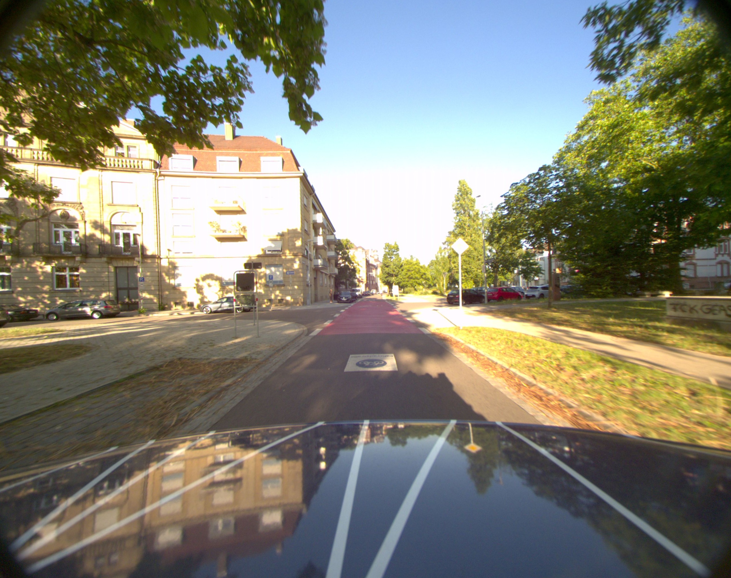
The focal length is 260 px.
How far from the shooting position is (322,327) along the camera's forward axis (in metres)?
11.5

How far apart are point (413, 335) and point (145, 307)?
28659 mm

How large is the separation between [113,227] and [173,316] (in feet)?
43.9

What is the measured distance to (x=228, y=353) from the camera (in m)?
6.91

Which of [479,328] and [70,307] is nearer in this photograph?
[479,328]

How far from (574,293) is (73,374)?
2964 cm

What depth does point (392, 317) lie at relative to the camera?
14288 millimetres

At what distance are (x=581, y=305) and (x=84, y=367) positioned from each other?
63.1 ft

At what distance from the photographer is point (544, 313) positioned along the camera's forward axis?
11348 millimetres

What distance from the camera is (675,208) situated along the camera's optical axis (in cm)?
1918

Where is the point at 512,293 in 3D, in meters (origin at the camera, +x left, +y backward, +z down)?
(-14.16, -25.01, 0.21)

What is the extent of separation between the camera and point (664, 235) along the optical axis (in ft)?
61.2

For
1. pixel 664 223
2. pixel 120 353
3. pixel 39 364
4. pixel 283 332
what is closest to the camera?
pixel 39 364

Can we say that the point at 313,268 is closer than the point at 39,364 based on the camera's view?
No

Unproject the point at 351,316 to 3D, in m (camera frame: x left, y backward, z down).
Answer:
(0.93, -15.79, 1.51)

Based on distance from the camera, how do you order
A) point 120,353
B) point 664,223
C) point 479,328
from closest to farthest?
point 120,353
point 479,328
point 664,223

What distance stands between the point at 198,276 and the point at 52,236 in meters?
12.4

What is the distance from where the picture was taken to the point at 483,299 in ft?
78.3

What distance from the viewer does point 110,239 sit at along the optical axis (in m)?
24.7

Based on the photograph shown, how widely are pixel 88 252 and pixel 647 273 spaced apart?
47.4 m

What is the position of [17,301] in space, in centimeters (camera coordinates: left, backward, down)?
(3103, -2276, 86)

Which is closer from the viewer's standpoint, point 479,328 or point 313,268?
point 479,328

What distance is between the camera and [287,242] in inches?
1071
